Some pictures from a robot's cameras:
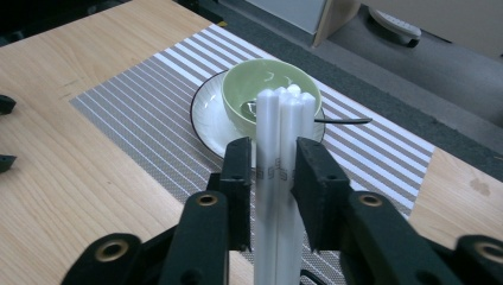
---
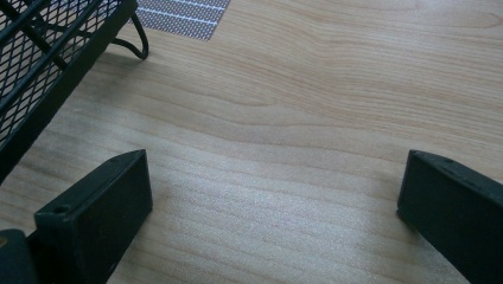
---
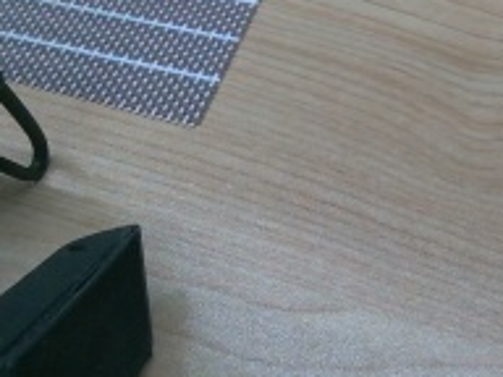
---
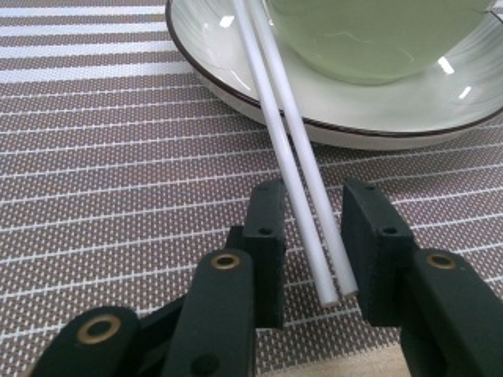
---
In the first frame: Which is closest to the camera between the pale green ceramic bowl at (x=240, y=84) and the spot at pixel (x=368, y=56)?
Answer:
The pale green ceramic bowl at (x=240, y=84).
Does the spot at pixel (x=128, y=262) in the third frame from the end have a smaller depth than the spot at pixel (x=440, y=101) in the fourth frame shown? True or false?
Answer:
True.
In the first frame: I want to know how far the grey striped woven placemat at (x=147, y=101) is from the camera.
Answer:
378 mm.
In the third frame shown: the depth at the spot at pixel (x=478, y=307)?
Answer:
97 mm.
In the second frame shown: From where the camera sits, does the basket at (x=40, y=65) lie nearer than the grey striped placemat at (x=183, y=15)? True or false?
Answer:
True.
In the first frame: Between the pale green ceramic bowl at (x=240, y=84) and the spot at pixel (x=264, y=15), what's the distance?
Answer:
1484 mm.
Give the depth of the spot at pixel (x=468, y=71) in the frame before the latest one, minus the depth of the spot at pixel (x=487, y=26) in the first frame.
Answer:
-900 mm.
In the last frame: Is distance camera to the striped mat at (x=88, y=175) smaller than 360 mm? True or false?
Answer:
True.
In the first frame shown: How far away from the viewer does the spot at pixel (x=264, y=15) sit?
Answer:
1636 mm.
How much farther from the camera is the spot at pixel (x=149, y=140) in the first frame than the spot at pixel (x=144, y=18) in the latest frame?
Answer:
114 mm.
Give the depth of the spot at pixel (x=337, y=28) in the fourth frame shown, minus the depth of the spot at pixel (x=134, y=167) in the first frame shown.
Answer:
-174 mm.
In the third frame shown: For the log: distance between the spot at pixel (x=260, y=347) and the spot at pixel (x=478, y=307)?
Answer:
40 mm.
